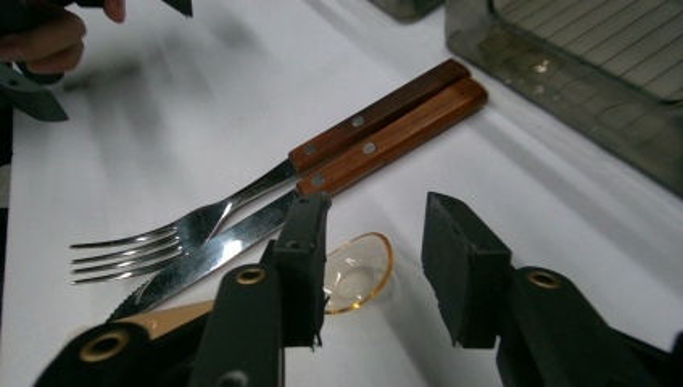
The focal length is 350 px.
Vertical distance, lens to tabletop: 13.0 cm
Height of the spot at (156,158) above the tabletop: 0.0 cm
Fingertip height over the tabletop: 3.3 cm
